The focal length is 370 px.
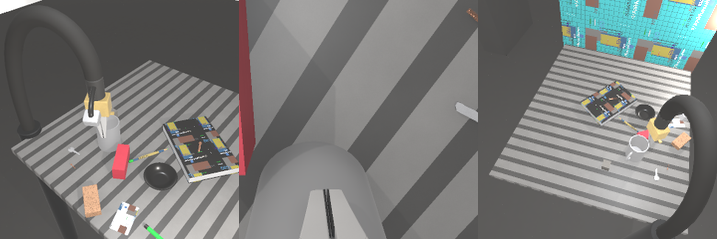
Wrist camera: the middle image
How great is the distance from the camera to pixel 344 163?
23.5cm

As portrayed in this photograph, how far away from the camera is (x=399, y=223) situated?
0.285 meters

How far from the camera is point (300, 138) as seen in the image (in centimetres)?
25.2

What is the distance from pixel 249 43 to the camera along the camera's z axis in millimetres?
226

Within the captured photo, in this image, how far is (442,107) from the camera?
0.258 metres

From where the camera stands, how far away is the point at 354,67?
24.0 centimetres
